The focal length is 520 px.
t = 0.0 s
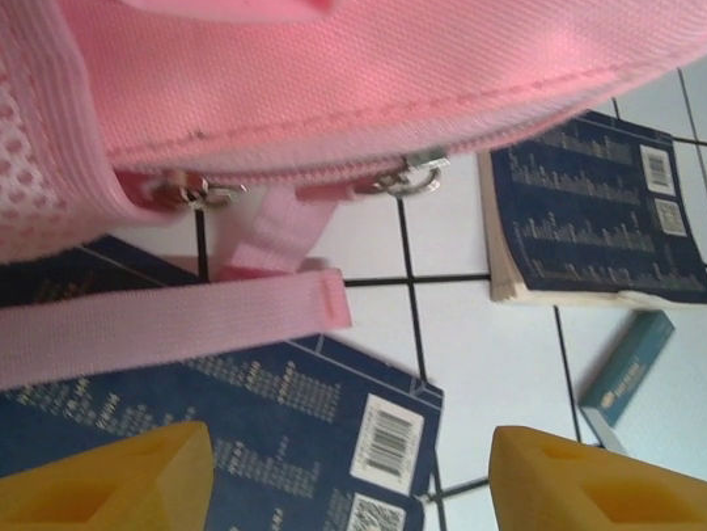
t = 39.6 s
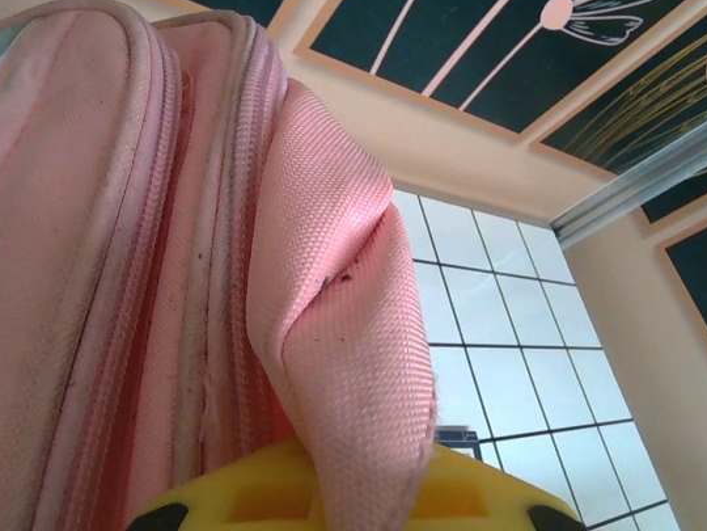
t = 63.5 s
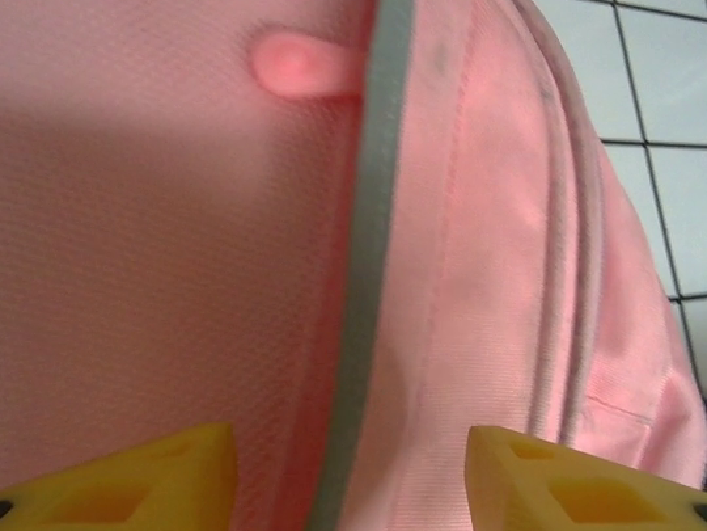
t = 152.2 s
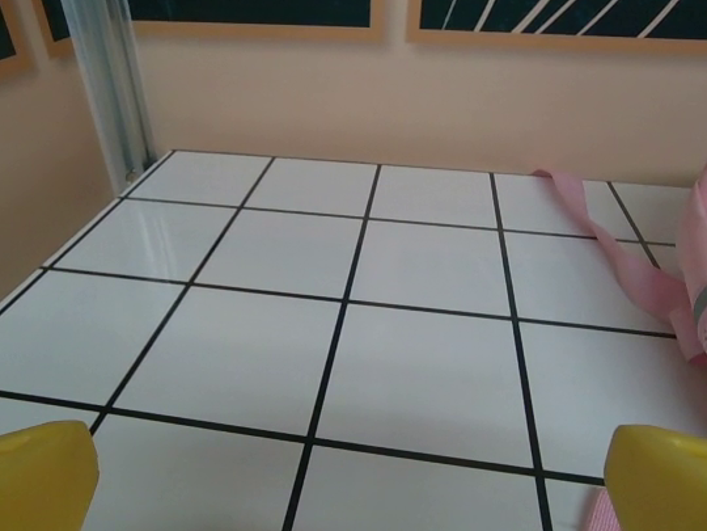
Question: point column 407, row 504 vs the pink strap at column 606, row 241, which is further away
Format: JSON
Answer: {"answer": "pink strap at column 606, row 241"}

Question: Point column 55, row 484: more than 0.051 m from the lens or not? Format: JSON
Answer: {"answer": true}

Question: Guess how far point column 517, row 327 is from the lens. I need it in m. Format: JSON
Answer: {"answer_m": 0.297}

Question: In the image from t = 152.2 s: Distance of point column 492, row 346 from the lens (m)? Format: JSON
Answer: {"answer_m": 0.284}

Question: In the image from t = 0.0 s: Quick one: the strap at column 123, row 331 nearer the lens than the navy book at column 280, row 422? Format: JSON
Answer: {"answer": true}

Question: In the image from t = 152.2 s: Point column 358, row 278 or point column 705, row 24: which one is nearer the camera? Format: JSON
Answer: {"answer": "point column 358, row 278"}

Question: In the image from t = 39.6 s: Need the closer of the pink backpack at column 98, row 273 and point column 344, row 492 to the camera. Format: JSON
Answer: {"answer": "point column 344, row 492"}

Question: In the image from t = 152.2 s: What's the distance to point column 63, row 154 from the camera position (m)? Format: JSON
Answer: {"answer_m": 0.423}

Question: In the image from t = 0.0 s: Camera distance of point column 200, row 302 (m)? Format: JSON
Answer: {"answer_m": 0.185}

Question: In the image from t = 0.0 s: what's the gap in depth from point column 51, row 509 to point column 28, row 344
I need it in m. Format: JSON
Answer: {"answer_m": 0.087}

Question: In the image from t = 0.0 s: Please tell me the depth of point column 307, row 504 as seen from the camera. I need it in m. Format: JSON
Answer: {"answer_m": 0.196}

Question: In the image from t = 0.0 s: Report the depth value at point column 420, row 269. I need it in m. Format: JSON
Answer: {"answer_m": 0.257}

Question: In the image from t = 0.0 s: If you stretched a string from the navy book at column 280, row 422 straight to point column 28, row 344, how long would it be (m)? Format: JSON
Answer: {"answer_m": 0.090}

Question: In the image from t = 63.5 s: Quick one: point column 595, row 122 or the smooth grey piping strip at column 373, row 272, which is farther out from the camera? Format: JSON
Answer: {"answer": "point column 595, row 122"}

